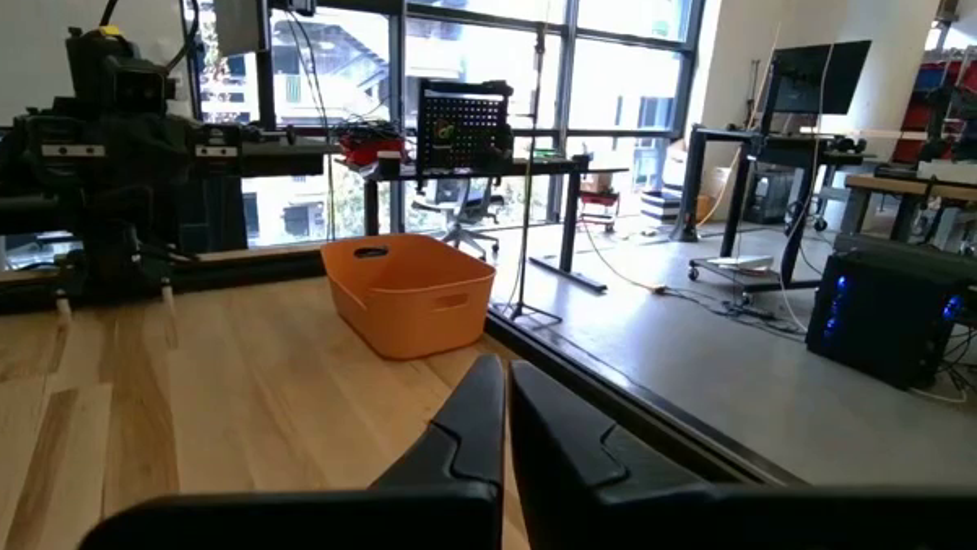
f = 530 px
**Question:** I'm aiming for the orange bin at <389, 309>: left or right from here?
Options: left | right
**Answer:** left

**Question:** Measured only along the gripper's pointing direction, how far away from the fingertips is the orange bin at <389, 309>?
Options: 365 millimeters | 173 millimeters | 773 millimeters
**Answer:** 365 millimeters

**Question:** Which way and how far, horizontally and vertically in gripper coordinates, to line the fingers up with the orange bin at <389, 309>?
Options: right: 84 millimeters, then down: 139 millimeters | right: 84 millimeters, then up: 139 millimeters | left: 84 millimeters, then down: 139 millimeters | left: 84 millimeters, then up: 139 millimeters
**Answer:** left: 84 millimeters, then down: 139 millimeters

